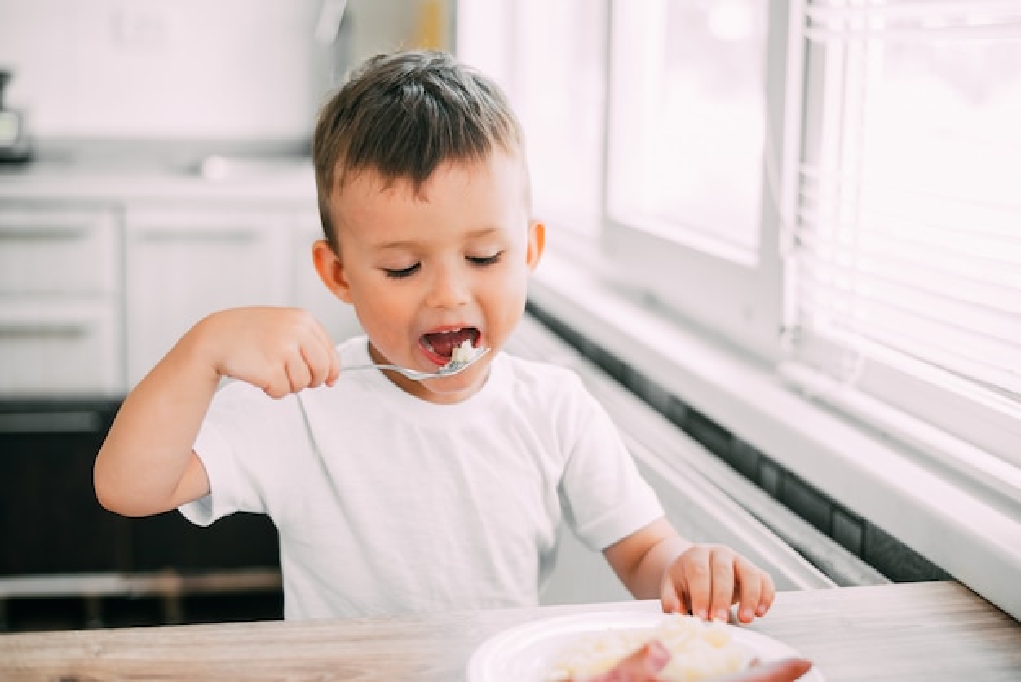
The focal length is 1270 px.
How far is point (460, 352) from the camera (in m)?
1.091
